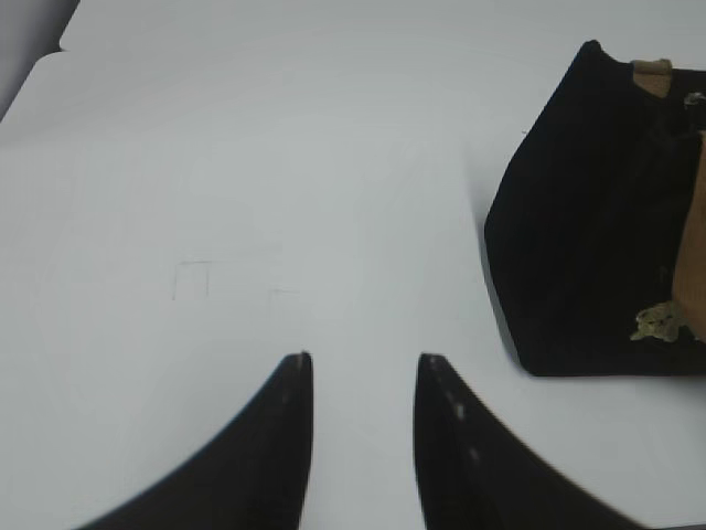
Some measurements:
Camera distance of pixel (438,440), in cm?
9.4
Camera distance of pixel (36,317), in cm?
36.6
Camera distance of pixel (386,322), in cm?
38.3
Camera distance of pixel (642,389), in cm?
37.0
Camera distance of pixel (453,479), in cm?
8.3
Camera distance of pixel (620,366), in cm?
35.4
